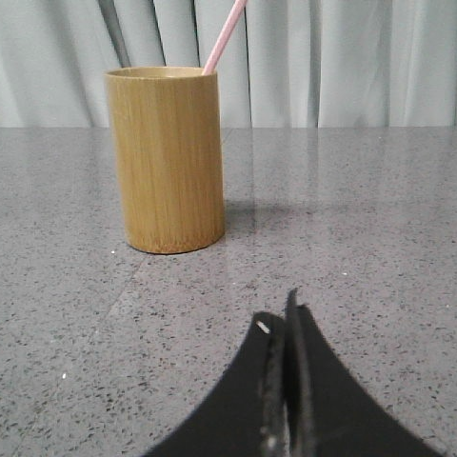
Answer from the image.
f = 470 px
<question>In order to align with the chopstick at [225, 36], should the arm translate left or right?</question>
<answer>Left</answer>
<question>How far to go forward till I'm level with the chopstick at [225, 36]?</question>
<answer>10 in</answer>
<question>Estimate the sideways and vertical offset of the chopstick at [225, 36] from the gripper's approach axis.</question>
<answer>2 in to the left, then 3 in up</answer>
